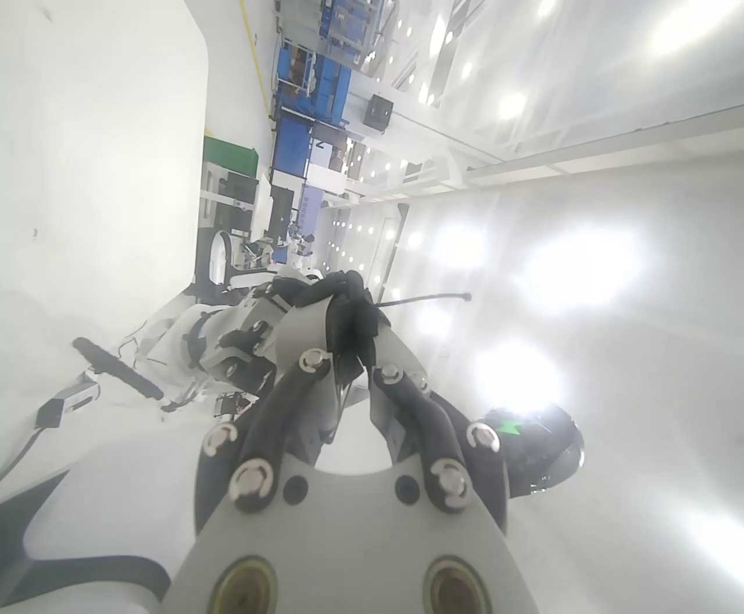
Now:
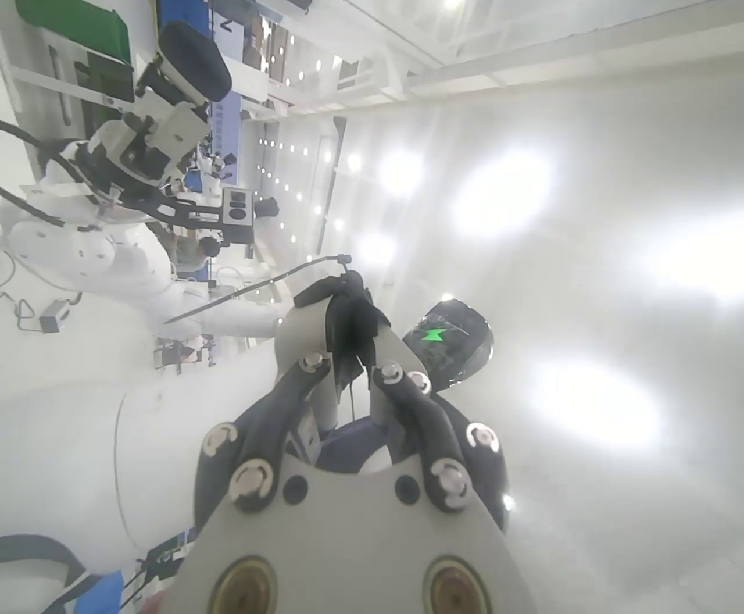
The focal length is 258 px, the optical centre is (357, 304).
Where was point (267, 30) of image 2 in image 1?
[350, 145]
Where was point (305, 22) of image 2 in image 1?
[380, 139]
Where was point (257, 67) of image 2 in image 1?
[338, 170]
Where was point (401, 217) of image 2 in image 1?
[459, 288]
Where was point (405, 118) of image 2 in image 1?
[464, 203]
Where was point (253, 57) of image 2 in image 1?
[336, 163]
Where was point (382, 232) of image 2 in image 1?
[439, 302]
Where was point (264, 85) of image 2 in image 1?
[342, 183]
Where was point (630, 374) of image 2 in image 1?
out of view
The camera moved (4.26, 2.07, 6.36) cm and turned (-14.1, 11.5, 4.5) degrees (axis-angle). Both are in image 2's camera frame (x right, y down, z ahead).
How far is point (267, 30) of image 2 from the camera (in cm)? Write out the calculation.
In image 1: (350, 145)
Lens distortion: small
With the camera's turn undone = (350, 145) rotated by (14.1, -11.5, -4.5) degrees = (270, 34)
Parallax in y = 34 - 30 = 4 px, too small to triangulate
Depth by eye ≈ 462.6 cm
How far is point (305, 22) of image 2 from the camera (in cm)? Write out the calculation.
In image 1: (380, 139)
Lens distortion: small
With the camera's turn undone = (380, 139) rotated by (14.1, -11.5, -4.5) degrees = (308, 29)
Parallax in y = 29 - 22 = 7 px, too small to triangulate
Depth by eye ≈ 405.1 cm
